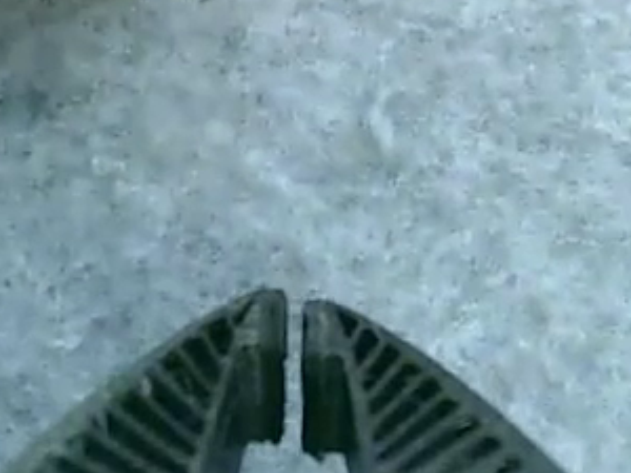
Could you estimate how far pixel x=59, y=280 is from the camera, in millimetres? 174 millimetres
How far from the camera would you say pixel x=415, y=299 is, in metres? 0.169 metres
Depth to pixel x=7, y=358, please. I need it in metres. 0.170 metres
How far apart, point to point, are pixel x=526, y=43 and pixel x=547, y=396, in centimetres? 6.9 centimetres
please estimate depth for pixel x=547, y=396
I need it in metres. 0.162 metres
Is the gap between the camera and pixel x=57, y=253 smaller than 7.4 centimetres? no
